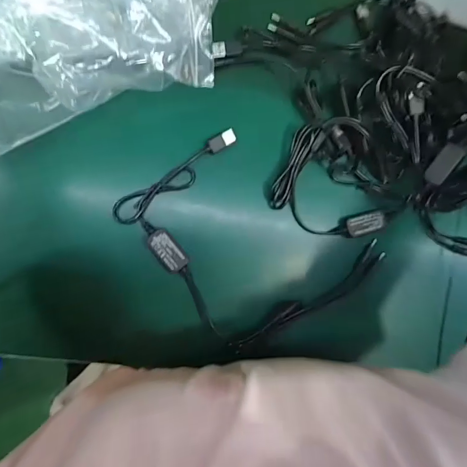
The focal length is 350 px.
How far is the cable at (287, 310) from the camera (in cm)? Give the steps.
Edge pixels: (208, 138), (340, 298)
Actual size: about 20.0 cm
Size in pixels = sqrt((340 - 208)^2 + (298 - 138)^2) = 207 px
Depth = focal length * actual size / size in pixels = 350 * 20.0 / 207 = 33.8 cm
